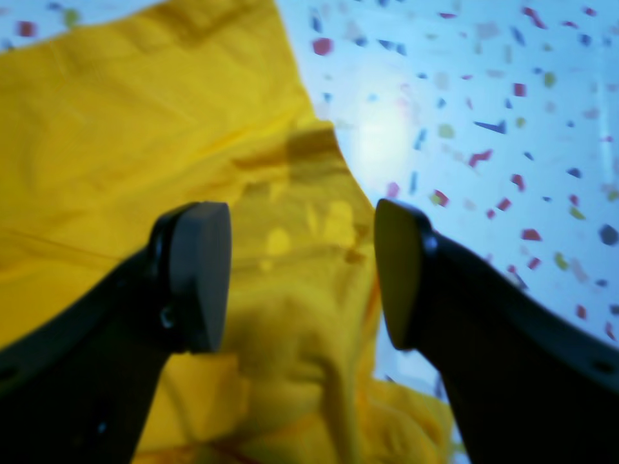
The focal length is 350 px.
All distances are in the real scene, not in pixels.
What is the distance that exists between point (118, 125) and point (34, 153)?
4.7cm

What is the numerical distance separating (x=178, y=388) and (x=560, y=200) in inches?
10.76

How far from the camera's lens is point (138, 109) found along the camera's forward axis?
205 mm

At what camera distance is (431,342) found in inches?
3.35

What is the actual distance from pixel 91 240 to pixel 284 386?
0.438 feet

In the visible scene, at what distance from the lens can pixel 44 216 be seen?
0.188 meters

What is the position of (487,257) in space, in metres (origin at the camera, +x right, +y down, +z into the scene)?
(0.117, 0.017, 0.235)

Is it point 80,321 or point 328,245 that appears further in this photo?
point 328,245

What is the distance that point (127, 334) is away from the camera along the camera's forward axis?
0.071 metres

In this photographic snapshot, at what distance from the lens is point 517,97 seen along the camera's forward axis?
249 millimetres

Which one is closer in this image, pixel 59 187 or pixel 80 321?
pixel 80 321

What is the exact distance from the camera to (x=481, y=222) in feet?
0.775

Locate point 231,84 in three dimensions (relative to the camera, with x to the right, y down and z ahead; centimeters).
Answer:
(-4.7, -9.0, 21.4)

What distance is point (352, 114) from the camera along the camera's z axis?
0.227 m

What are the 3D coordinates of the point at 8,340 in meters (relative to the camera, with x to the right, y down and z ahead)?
(-0.158, 0.057, 0.178)

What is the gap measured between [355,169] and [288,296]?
89mm

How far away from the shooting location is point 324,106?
0.733 feet

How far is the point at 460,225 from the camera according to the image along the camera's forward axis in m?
0.233

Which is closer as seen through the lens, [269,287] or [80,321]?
[80,321]

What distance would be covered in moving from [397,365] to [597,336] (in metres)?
0.144

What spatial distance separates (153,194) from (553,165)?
0.867ft
